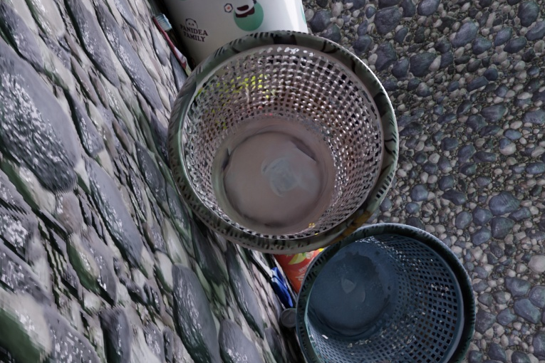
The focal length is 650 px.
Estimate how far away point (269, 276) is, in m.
0.925
